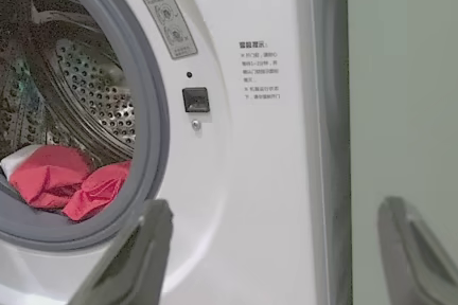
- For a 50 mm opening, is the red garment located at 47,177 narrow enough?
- No
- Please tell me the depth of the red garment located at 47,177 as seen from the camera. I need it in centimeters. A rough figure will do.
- Somewhere near 65 cm.
